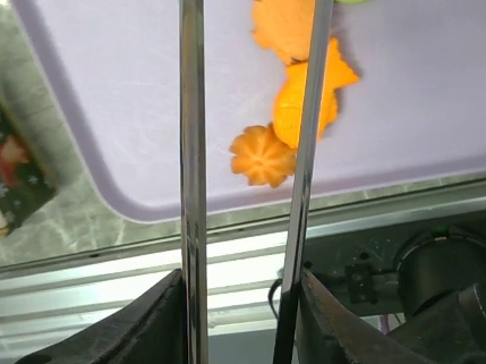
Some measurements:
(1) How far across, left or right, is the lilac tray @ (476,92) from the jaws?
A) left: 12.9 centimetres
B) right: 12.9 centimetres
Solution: B
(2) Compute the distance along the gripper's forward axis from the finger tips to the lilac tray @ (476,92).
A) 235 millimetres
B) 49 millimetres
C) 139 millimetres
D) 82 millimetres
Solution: C
